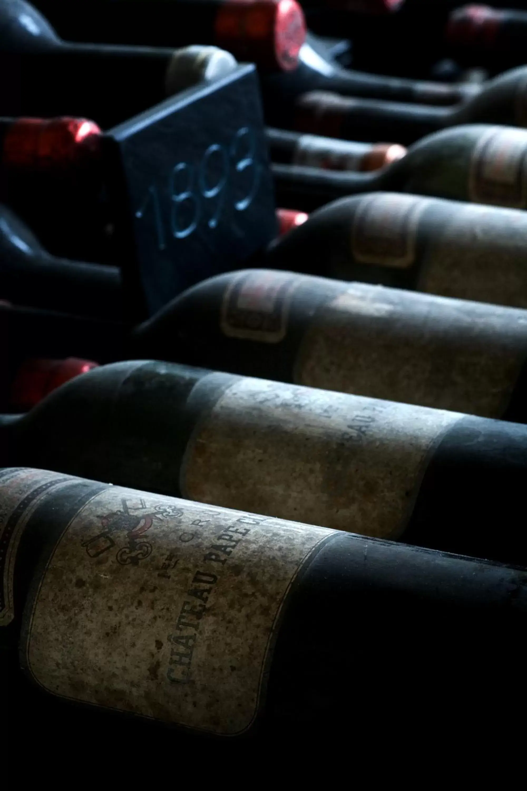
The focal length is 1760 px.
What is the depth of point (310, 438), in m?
0.664
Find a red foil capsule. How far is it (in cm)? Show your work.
Location: (43, 379)
Edge pixels: (11, 395), (90, 360)
Span in the image = √((90 − 11)² + (395 − 360)²) = 86 px
Actual span ≈ 3.9 cm
Distance from the camera = focal length × actual span / span in the image = 1760 × 3.9 / 86 = 79.8 cm
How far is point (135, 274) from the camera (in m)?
0.807
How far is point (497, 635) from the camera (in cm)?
55.5
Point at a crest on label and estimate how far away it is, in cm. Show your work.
Location: (127, 531)
Edge pixels: (88, 554), (173, 506)
Span in the image = √((173 − 88)² + (554 − 506)²) = 98 px
Actual span ≈ 3.3 cm
Distance from the camera = focal length × actual span / span in the image = 1760 × 3.3 / 98 = 59.3 cm
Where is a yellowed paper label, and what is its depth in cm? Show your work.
Location: (165, 607)
Edge pixels: (28, 638), (328, 534)
Span in the image = √((328 − 28)² + (638 − 534)²) = 318 px
Actual span ≈ 10.5 cm
Distance from the camera = focal length × actual span / span in the image = 1760 × 10.5 / 318 = 58.1 cm
